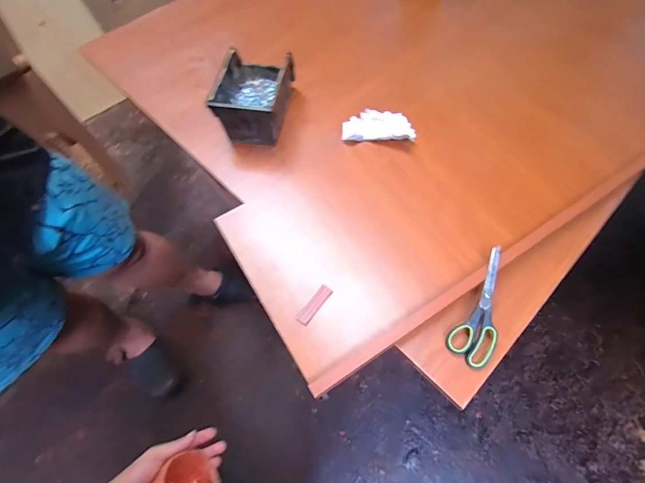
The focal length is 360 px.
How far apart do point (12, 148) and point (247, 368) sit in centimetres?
88.5

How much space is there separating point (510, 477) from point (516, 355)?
0.357m

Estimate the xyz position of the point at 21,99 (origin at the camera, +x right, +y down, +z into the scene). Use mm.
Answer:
(-976, -465, 1266)

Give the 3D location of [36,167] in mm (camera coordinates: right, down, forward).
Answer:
(-473, -123, 646)

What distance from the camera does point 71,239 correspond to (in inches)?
27.76

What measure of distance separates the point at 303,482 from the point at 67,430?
2.559ft

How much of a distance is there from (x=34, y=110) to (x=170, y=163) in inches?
19.12

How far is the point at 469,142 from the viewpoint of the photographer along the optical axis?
74.4 cm

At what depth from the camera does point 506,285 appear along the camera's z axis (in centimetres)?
62.9

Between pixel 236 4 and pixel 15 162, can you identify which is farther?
pixel 236 4

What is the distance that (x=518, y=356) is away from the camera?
117.7 centimetres

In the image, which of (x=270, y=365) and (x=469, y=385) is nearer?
(x=469, y=385)

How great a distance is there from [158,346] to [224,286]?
299 mm

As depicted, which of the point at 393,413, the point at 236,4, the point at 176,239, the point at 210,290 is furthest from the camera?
the point at 176,239

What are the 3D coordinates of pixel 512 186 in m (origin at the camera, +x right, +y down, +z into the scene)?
(0.373, -0.107, 0.684)

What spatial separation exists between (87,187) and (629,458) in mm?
1605

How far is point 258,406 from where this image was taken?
118.0cm

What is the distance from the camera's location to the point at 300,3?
3.402 ft

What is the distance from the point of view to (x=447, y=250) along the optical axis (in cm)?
63.8

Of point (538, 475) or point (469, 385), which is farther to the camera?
point (538, 475)

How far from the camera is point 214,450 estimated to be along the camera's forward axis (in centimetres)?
58.9

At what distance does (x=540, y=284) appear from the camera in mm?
622

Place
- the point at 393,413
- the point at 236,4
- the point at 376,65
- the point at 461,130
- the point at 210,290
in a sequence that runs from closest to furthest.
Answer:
1. the point at 461,130
2. the point at 376,65
3. the point at 236,4
4. the point at 393,413
5. the point at 210,290
